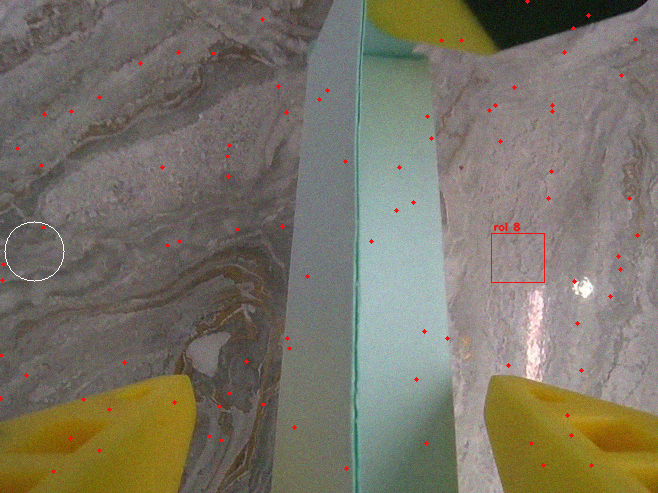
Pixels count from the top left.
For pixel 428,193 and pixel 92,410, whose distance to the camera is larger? pixel 428,193
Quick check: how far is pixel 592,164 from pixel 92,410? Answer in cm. roughly 28.3 cm
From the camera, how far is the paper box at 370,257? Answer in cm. roughly 10.7 cm
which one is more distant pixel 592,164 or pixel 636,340 pixel 592,164
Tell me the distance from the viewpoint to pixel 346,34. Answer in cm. roughly 11.8 cm
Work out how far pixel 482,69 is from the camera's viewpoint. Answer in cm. roughly 27.7 cm
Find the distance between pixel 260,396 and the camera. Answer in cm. roughly 18.8 cm
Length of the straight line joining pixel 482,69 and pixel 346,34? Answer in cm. roughly 19.7 cm
